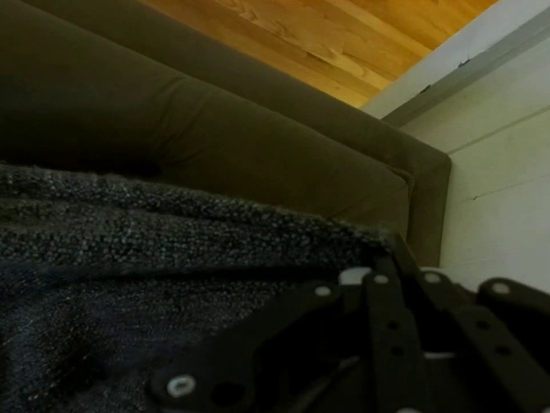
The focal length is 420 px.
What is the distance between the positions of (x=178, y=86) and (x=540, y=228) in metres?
0.39

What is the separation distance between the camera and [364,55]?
156.5 cm

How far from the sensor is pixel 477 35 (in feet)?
1.88

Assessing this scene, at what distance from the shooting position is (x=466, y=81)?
1.967ft

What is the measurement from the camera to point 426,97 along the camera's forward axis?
66.0cm

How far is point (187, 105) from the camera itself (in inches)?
15.39

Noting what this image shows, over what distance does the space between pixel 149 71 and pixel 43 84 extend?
0.280ft

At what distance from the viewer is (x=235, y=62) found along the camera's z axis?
1.471ft

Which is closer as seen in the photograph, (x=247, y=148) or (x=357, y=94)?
(x=247, y=148)

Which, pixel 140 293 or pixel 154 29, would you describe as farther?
pixel 154 29

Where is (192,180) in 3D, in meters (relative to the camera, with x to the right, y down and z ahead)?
(-0.081, -0.025, 0.424)

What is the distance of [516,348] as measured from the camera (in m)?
0.09

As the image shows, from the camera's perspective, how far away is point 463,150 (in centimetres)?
56.5

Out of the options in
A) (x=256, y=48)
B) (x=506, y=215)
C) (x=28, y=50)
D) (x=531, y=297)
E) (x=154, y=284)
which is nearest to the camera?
(x=531, y=297)

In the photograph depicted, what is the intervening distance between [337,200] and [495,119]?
0.829 ft

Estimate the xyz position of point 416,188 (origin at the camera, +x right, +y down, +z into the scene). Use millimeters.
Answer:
(181, -23, 526)

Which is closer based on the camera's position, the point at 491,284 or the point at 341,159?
the point at 491,284

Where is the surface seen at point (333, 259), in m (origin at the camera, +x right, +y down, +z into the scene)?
(0.022, 0.020, 0.158)

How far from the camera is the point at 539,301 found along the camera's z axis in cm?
10.8

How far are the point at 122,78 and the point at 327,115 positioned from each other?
219mm

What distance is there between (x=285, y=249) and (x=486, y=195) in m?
0.43

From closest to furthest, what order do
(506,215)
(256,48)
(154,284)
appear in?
(154,284) < (506,215) < (256,48)

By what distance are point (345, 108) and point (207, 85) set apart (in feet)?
0.56
